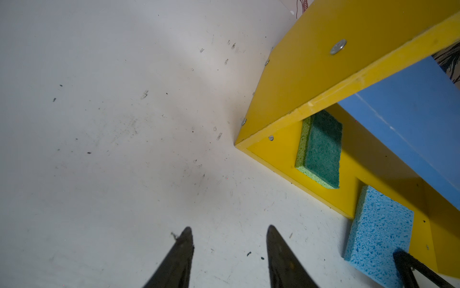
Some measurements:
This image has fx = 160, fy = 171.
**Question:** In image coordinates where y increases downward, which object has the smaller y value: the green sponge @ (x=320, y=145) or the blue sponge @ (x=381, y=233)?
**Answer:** The green sponge.

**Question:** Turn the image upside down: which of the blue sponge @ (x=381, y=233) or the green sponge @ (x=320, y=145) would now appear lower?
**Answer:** The green sponge.

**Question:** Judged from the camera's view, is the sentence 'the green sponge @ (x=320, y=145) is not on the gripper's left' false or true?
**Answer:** True.

